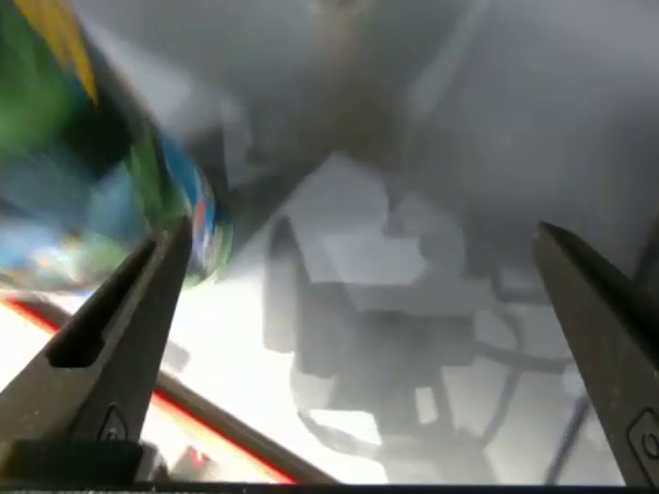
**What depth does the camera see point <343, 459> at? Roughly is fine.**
8 inches

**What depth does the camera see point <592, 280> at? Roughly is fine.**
4 inches

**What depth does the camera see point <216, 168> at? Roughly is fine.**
9 inches

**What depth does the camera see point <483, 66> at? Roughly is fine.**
9 inches

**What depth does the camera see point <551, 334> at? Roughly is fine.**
8 inches

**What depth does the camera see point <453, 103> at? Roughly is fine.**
9 inches

